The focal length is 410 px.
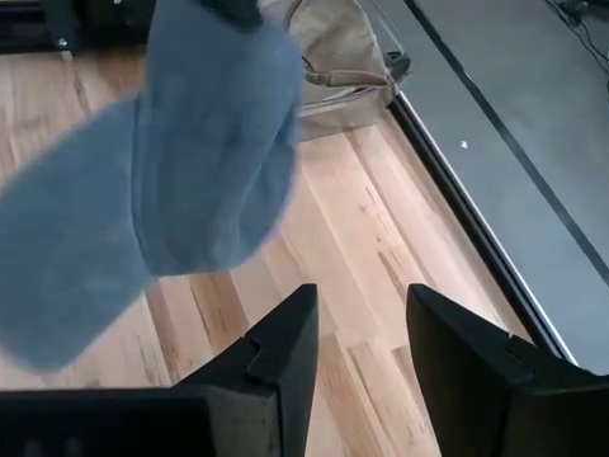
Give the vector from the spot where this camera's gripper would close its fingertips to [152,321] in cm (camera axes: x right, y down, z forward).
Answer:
(-17.0, 7.5, 31.5)

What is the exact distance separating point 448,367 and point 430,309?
13 millimetres

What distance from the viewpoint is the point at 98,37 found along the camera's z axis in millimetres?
569

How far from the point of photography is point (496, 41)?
94.65 inches

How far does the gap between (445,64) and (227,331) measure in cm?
219.2

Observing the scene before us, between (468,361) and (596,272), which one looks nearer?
(468,361)

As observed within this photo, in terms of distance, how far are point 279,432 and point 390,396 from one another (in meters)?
0.414

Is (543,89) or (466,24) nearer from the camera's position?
(543,89)

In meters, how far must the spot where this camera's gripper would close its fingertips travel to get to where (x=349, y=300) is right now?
0.377

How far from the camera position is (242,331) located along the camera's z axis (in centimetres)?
43.6

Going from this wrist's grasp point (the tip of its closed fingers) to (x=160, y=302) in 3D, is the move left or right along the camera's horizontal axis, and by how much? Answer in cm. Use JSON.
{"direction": "left", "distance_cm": 16.6}

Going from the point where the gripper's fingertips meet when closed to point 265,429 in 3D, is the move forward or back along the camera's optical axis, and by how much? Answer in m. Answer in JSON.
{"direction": "back", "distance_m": 0.058}

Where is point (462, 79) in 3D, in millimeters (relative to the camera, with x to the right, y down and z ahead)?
(847, -798, 2149)

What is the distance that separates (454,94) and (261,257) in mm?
1925

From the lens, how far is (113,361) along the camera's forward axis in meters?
0.399

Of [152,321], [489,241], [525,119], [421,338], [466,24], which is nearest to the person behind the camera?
[421,338]

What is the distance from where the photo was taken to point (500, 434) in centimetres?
5.9

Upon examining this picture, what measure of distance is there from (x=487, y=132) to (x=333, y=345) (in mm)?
1848

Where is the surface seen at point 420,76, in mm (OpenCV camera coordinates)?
(602, -784, 2091)

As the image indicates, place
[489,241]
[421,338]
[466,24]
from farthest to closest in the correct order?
1. [466,24]
2. [489,241]
3. [421,338]

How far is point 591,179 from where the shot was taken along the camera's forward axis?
1.920 meters

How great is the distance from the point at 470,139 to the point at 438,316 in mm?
2042

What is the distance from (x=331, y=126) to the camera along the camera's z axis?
0.589m

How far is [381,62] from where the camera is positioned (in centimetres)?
57.8

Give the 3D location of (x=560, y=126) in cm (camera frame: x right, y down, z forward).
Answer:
(135.1, -54.0, 208.3)

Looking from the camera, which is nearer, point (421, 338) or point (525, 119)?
point (421, 338)

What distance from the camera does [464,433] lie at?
0.071 m
